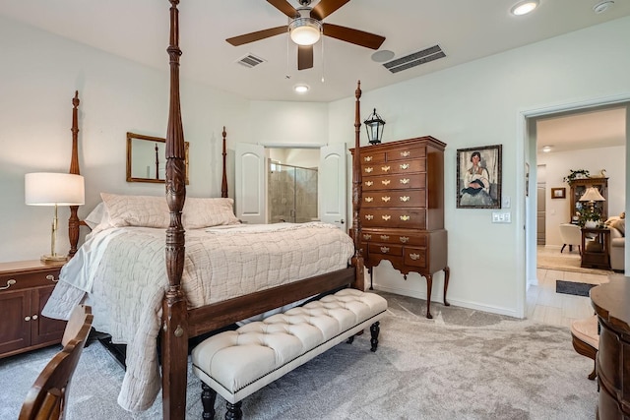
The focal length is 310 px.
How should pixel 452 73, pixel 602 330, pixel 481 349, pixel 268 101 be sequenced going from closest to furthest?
pixel 602 330 < pixel 481 349 < pixel 452 73 < pixel 268 101

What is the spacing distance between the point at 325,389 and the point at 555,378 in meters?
1.59

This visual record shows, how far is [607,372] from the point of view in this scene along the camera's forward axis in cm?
108

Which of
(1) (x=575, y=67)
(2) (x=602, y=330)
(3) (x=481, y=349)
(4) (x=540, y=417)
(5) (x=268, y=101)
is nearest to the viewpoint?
(2) (x=602, y=330)

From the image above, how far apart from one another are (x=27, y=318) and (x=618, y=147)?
427 inches

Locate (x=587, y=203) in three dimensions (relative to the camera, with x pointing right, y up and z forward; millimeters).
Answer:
(6631, 168, 7551)

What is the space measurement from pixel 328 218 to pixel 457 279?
1.97 meters

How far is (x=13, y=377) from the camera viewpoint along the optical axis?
2156 mm

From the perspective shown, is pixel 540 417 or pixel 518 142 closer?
pixel 540 417

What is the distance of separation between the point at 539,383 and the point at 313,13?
2965mm

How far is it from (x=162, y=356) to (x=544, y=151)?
9.91 m

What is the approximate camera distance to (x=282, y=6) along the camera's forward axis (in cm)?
215

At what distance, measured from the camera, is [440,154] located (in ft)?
12.2

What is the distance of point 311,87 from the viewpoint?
4.25m

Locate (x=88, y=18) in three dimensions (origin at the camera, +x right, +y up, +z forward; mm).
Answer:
(-1980, 1675, 2705)

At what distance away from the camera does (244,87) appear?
167 inches

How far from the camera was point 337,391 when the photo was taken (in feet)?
6.49

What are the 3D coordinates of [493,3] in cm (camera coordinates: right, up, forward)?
(145, 168, 252)

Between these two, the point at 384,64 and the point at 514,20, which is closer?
the point at 514,20

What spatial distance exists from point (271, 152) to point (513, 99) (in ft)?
16.5

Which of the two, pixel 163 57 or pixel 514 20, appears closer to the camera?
pixel 514 20

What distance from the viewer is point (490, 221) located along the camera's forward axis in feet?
11.4

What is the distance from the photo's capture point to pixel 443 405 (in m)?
1.84
